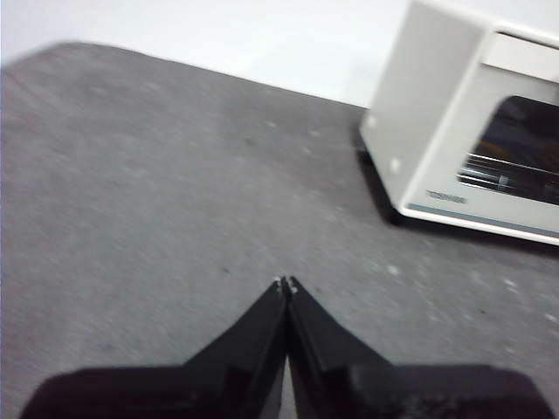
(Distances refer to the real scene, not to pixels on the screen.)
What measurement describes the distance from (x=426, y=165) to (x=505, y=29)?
121 mm

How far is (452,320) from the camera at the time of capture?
12.69 inches

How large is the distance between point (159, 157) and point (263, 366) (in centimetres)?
37.5

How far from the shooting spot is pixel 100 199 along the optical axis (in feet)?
1.120

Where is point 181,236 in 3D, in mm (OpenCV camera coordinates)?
(-87, 22, 328)

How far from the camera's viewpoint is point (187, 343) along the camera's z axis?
247 mm

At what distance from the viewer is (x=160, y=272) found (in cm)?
28.9

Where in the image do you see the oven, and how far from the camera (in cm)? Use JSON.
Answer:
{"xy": [472, 122], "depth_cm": 34.0}

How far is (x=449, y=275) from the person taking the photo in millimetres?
373

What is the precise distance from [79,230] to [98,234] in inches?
0.57

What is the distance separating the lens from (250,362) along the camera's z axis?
0.079m

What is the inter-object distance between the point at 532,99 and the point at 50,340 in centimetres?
39.3

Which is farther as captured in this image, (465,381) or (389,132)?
(389,132)

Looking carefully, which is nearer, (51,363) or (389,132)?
(51,363)

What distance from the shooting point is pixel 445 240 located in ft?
1.393

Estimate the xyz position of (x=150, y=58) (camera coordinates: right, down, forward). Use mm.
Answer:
(-237, -265, 696)

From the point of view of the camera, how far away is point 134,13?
0.662 m

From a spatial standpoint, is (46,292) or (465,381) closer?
(465,381)
